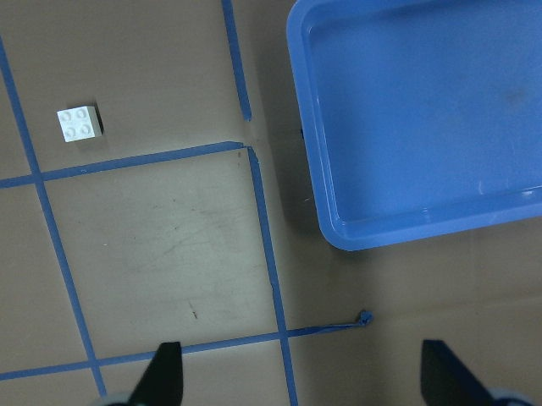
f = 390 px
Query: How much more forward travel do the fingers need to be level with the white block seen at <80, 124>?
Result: around 25.8 cm
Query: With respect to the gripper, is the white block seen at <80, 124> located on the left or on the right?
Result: left
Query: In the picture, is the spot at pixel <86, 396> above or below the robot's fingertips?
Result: below
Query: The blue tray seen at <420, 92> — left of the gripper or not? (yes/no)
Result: no
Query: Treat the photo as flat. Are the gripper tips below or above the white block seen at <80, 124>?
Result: below
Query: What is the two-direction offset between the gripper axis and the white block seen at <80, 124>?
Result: left 21.4 cm, up 11.2 cm
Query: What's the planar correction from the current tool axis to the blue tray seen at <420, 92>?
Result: right 14.2 cm, up 14.7 cm
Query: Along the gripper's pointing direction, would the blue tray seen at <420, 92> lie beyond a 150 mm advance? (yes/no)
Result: yes
